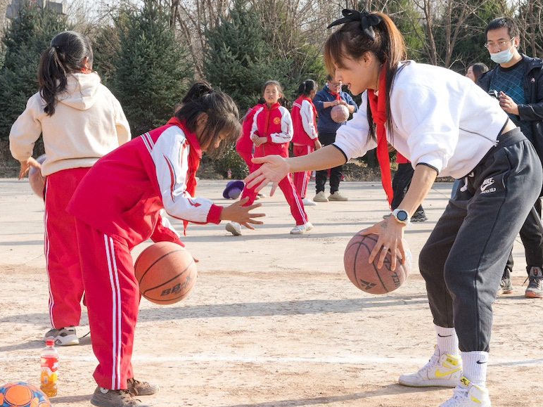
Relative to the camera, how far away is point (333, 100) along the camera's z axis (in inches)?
564

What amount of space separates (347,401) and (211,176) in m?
18.9

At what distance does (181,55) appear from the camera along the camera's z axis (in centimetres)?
2657

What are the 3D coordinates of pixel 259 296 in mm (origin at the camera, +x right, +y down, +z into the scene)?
(-112, 854, 6966)

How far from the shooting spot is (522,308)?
6406 mm

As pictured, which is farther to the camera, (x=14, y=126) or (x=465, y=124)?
(x=14, y=126)

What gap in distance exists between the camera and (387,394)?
4380 millimetres

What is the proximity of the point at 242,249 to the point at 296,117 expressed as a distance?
505 centimetres

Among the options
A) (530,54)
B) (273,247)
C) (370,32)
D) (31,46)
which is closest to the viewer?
(370,32)

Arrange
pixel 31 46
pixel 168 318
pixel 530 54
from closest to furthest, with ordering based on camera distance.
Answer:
1. pixel 168 318
2. pixel 530 54
3. pixel 31 46

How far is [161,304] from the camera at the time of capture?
4.53m

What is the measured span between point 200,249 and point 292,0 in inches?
813

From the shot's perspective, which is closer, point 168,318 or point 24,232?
point 168,318

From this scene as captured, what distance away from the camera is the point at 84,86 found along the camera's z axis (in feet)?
18.1

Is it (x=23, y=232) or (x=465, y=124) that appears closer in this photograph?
(x=465, y=124)

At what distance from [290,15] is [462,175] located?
24930 millimetres

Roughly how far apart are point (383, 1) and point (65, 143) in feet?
71.2

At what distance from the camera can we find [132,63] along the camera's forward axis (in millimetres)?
26058

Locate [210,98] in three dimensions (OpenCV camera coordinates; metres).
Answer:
(-0.34, -0.59, 4.30)

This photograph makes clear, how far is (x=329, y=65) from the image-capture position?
389 centimetres

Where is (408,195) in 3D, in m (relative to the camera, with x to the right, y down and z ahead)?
(0.63, -0.04, 3.48)

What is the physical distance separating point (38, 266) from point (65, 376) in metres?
3.98

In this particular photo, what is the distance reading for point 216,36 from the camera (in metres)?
25.7
